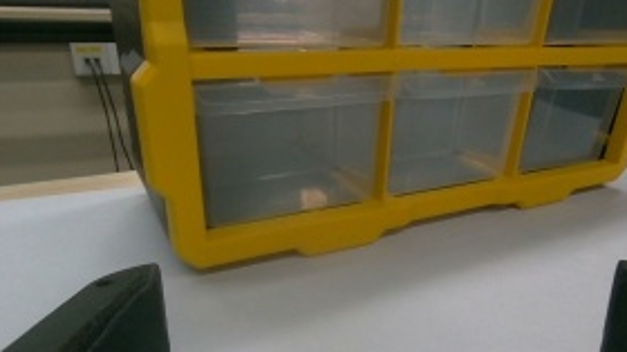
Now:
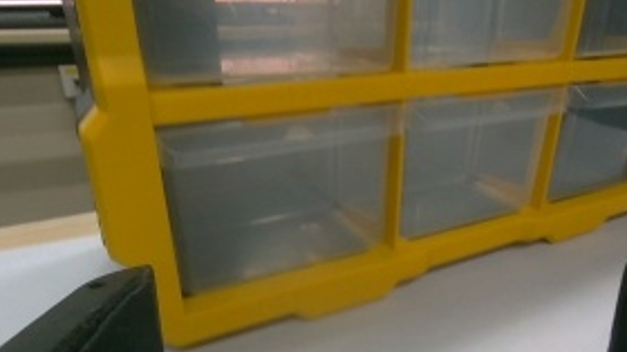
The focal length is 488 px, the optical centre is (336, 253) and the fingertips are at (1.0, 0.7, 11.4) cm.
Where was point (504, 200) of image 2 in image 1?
[481, 169]
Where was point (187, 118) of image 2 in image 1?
[217, 75]
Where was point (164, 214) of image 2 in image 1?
[196, 153]
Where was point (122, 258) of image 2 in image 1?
[159, 188]
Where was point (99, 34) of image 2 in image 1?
[153, 2]
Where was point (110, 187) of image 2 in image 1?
[155, 126]
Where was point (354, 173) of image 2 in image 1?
[351, 139]
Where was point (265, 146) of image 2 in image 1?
[278, 103]
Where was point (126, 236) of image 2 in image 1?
[164, 169]
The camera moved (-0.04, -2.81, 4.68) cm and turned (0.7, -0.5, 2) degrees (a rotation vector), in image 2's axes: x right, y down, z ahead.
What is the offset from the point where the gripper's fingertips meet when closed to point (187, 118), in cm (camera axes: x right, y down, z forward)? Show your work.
In image 1: (217, 75)
Lens distortion: small
Corrected for the turn = (217, 75) rotated by (-0.7, 0.5, -2) degrees = (216, 86)
Parallax in y = 86 − 118 = -32 px
Pixels from centre = 86 − 253 = -167 px
Depth = (focal length × move down − pixels from centre × move ahead) / parallax = (488 × (-2.81) − (-167) × 4.68) / (-32) = (-1371.28 − (-781.56)) / (-32) = -589.72 / (-32) = 18.4 cm
Right of the camera = (x − centre x) × depth / focal length = (187 − 336) × 18.4 / 488 = -5.6 cm
Down from the camera = (y − centre y) × depth / focal length = (118 − 253) × 18.4 / 488 = -5.1 cm
From the fingertips = (right, down, depth) − fingertips = (-5.6, -5.1, 18.4) − (1.0, 0.7, 11.4) = (-6.6, -5.8, 7.0) cm
Is that point where the fingertips would close? no
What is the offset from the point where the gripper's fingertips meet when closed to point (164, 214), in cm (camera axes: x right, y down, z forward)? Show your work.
In image 1: (196, 153)
Lens distortion: small
Corrected for the turn = (196, 153) rotated by (-0.7, 0.5, -2) degrees = (198, 164)
Parallax in y = 164 − 214 = -50 px
Pixels from centre = 164 − 253 = -89 px
Depth = (focal length × move down − pixels from centre × move ahead) / parallax = (488 × (-2.81) − (-89) × 4.68) / (-50) = (-1371.28 − (-416.52)) / (-50) = -954.76 / (-50) = 19.1 cm
Right of the camera = (x − centre x) × depth / focal length = (164 − 336) × 19.1 / 488 = -6.7 cm
Down from the camera = (y − centre y) × depth / focal length = (214 − 253) × 19.1 / 488 = -1.5 cm
From the fingertips = (right, down, depth) − fingertips = (-6.7, -1.5, 19.1) − (1.0, 0.7, 11.4) = (-7.7, -2.2, 7.7) cm
Is that point where the fingertips would close? no
